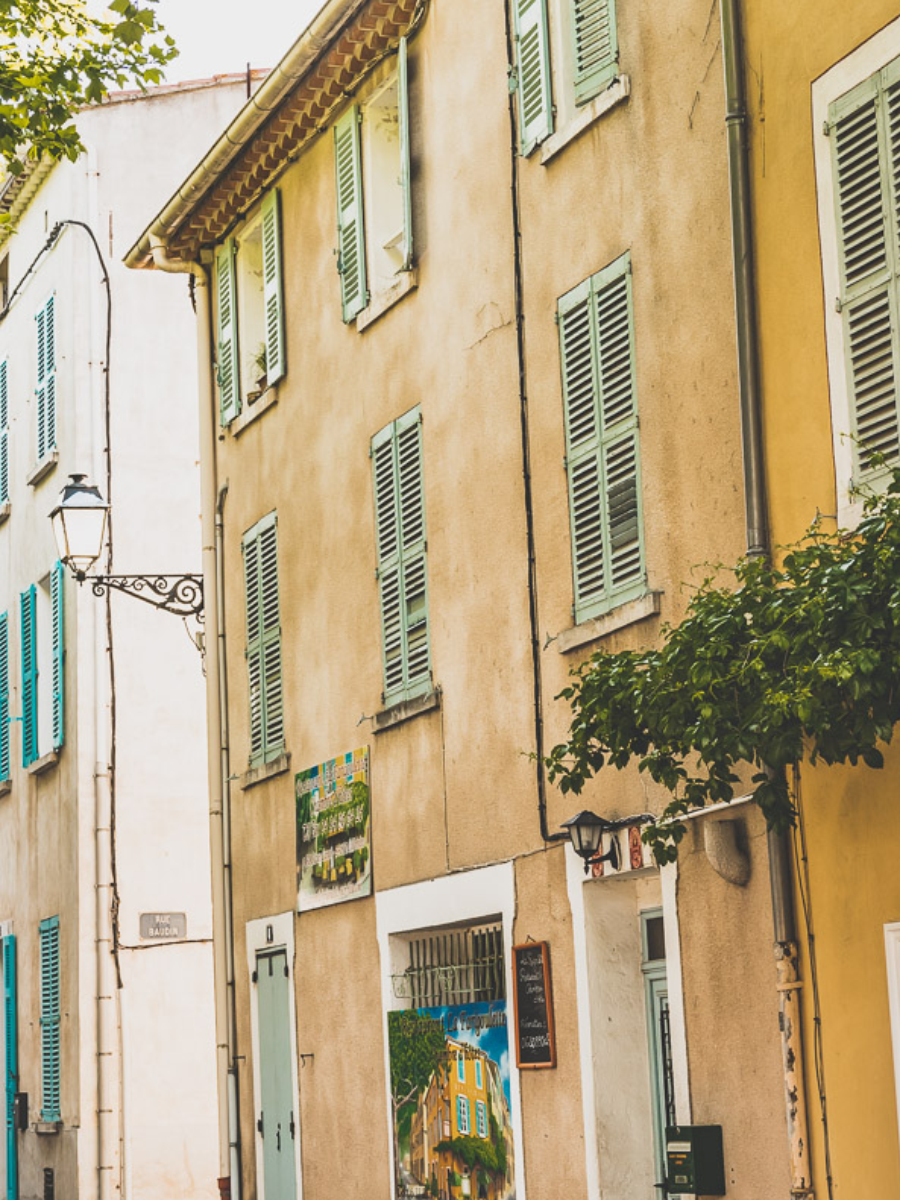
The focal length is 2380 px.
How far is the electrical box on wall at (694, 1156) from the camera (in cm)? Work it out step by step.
Edge pixels: (694, 1125), (694, 1195)
Real span ~ 29.8 cm
Span in the image = 1195 - 1125 = 70 px
Depth = focal length * real span / span in the image = 2380 * 29.8 / 70 = 1013.2 cm
